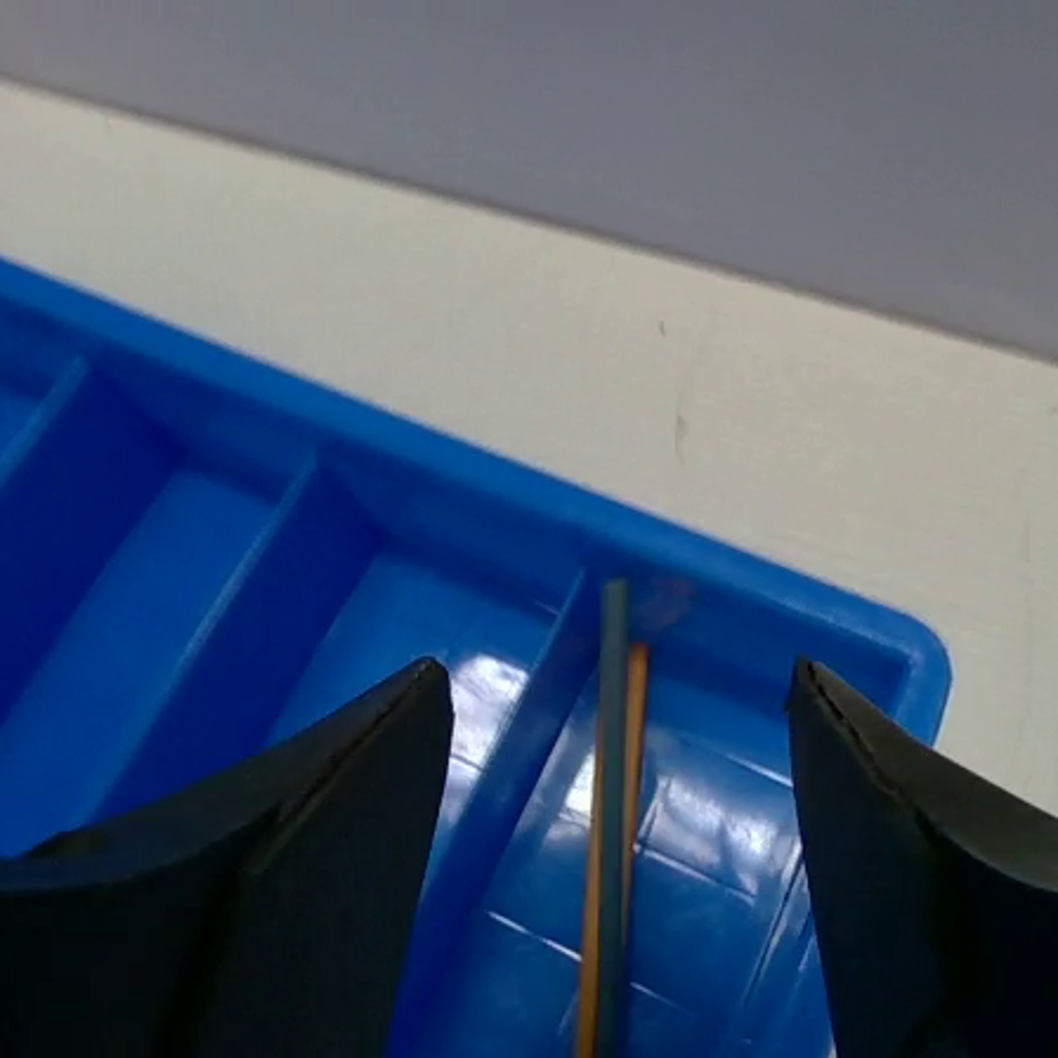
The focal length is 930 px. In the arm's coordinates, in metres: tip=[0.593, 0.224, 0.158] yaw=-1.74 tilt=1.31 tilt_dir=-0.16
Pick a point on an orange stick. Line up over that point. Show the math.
Orange stick: at (589, 993)
Where the gripper would land: (659, 820)
Error right in the picture ~ -0.018 m
Error up in the picture ~ -0.046 m
Picture right, in the arm's axes = (cos(yaw), sin(yaw)) = (cos(-1.74), sin(-1.74)) = (-0.168, -0.986)
Picture up, in the arm's axes = (-sin(yaw), cos(yaw)) = (0.986, -0.168)
Move = error right * picture right + error up * picture up = -0.018 * (-0.168, -0.986) + (-0.046) * (0.986, -0.168) = (-0.042, 0.025) m
Target = tip + move = (0.593, 0.224) + (-0.042, 0.025) = (0.551, 0.249) m
Length of the move = sqrt((-0.042)**2 + 0.025**2) = 0.049 m
Lined up before moving (within 0.02 m)? 0.049 >= 0.02, so no
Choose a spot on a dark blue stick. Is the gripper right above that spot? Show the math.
Dark blue stick: at (610, 801)
Where the gripper would land: (659, 820)
Error right in the picture ~ -0.012 m
Error up in the picture ~ 0.002 m
Picture right, in the arm's axes = (cos(yaw), sin(yaw)) = (cos(-1.74), sin(-1.74)) = (-0.168, -0.986)
Picture up, in the arm's axes = (-sin(yaw), cos(yaw)) = (0.986, -0.168)
Move = error right * picture right + error up * picture up = -0.012 * (-0.168, -0.986) + 0.002 * (0.986, -0.168) = (0.004, 0.011) m
Target = tip + move = (0.593, 0.224) + (0.004, 0.011) = (0.597, 0.235) m
Length of the move = sqrt(0.004**2 + 0.011**2) = 0.012 m
Lined up (within 0.02 m)? 0.012 < 0.02, so yes
